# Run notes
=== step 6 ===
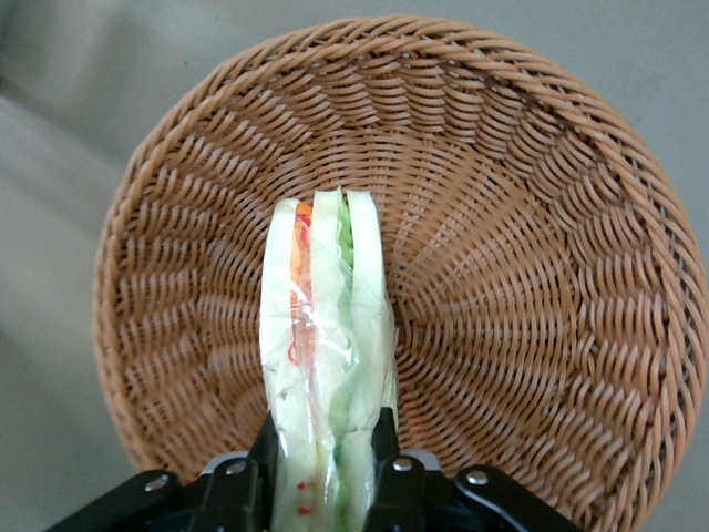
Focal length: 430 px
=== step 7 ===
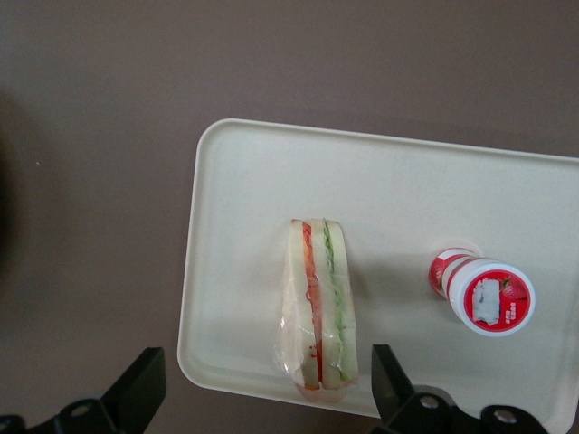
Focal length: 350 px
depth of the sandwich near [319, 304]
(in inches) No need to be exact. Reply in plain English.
The sandwich near [319, 304] sits 10 in from the camera.
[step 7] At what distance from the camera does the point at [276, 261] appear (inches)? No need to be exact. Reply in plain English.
The depth of the point at [276, 261] is 13 in.
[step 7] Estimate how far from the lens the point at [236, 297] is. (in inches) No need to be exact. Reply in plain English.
The point at [236, 297] sits 14 in from the camera.
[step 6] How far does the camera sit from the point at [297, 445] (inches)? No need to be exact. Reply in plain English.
Looking through the camera, the point at [297, 445] is about 5 in away.
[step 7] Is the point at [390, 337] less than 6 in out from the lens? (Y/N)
N
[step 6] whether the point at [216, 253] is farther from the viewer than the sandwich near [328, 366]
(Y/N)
Y
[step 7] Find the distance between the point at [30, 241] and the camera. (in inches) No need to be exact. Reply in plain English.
Along the camera's viewing axis, the point at [30, 241] is 14 in out.
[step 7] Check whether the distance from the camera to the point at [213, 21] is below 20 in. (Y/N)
Y
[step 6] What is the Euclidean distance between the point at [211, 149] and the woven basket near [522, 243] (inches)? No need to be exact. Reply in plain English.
Going straight from the point at [211, 149] to the woven basket near [522, 243] covers 7 in.
